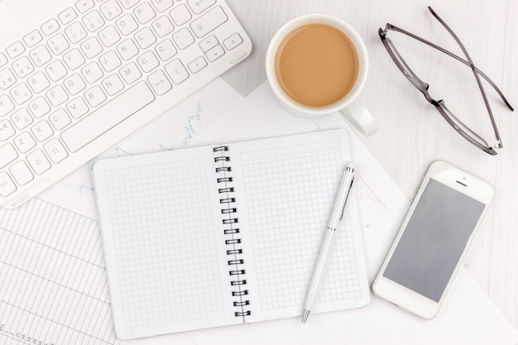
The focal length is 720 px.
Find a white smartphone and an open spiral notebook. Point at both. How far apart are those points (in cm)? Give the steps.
White smartphone: pixel (434, 240), depth ~ 59.8 cm
Open spiral notebook: pixel (227, 234), depth ~ 59.7 cm
Offset in the image plane ~ 17.1 cm
Depth offset = 59.8 - 59.7 = 0.1 cm
Distance = sqrt(offset in the image plane**2 + depth offset**2) = sqrt(17.1**2 + 0.1**2) = 17.1 cm
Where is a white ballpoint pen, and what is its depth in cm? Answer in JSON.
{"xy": [328, 237], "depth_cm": 59.0}
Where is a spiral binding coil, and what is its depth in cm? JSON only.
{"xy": [231, 232], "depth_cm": 59.7}
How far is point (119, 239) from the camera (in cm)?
59.4
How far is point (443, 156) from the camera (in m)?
0.60
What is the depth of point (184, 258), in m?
0.60
